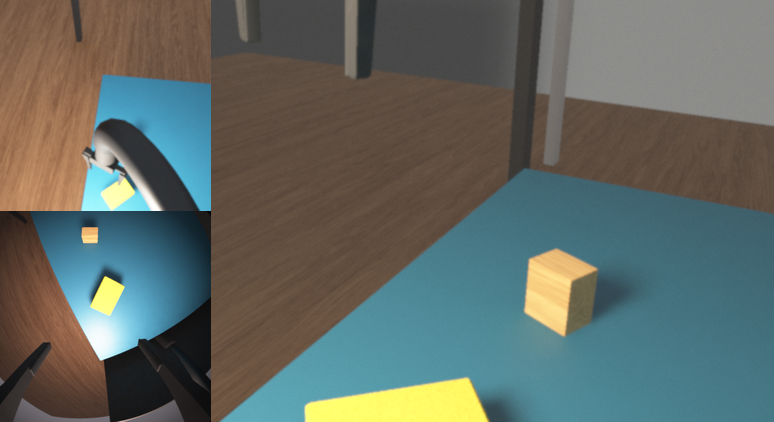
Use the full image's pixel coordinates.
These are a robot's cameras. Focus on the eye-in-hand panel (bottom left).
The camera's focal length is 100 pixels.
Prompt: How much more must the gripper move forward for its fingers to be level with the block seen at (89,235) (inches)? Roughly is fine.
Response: 7in

